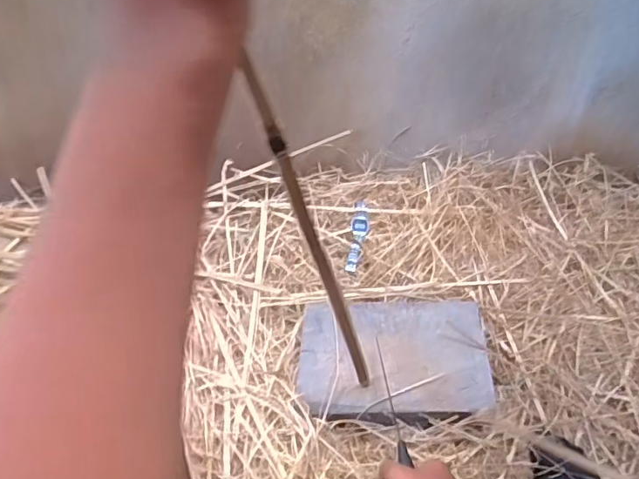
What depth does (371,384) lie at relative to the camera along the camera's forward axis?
73.6 cm

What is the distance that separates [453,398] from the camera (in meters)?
0.705

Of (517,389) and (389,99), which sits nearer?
(517,389)

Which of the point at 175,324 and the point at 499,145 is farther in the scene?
the point at 499,145

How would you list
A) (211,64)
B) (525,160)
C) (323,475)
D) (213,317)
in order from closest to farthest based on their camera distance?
1. (211,64)
2. (323,475)
3. (213,317)
4. (525,160)

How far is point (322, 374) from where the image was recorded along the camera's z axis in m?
0.746

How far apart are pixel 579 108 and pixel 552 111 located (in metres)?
0.053

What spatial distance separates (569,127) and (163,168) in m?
0.991

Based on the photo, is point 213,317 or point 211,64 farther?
point 213,317

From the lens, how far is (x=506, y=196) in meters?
1.004

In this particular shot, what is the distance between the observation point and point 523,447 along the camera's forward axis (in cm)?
74.4

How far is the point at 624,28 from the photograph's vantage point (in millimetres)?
828

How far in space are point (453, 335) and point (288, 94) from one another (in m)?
0.549

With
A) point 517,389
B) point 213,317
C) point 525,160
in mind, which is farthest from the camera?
point 525,160

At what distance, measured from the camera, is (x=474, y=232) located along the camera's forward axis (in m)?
0.940

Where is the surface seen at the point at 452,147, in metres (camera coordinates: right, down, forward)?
(0.264, -0.182, 1.012)

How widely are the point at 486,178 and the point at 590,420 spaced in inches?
18.70

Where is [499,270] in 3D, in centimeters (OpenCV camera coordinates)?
(31.6, 5.4, 89.6)

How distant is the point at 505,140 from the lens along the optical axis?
99.7 cm

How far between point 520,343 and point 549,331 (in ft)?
0.187

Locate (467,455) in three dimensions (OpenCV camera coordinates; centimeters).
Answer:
(19.9, 28.9, 68.7)

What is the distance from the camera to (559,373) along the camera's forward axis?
2.628 ft

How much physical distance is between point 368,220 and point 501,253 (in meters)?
0.253
